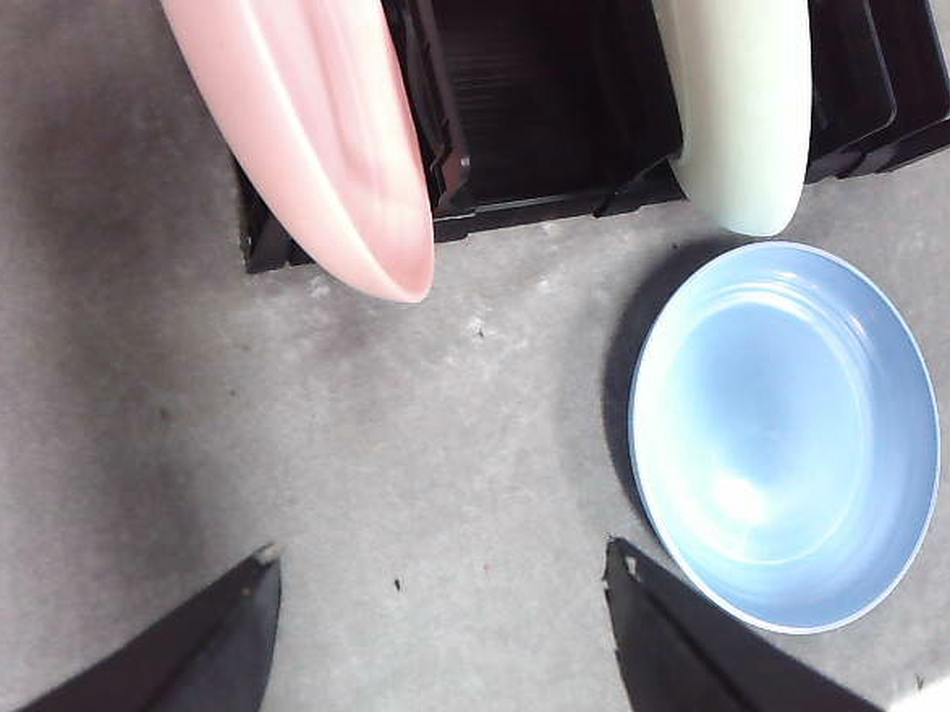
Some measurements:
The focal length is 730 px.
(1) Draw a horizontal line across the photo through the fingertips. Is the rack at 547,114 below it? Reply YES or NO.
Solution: NO
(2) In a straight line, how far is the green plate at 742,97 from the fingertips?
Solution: ~19 centimeters
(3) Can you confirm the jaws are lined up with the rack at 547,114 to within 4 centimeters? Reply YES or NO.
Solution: NO
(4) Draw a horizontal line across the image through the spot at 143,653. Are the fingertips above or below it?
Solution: above
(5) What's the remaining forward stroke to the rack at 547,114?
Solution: ~29 centimeters
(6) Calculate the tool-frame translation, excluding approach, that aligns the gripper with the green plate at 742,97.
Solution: right 9 centimeters; up 8 centimeters
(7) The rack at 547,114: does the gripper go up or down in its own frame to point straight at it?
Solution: up
